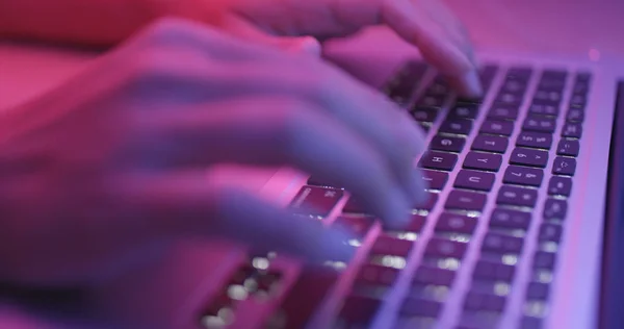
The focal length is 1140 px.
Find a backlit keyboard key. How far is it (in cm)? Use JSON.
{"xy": [315, 201], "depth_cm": 34.3}
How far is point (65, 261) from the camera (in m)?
0.285
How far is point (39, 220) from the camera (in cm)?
28.5
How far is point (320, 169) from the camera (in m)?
0.282
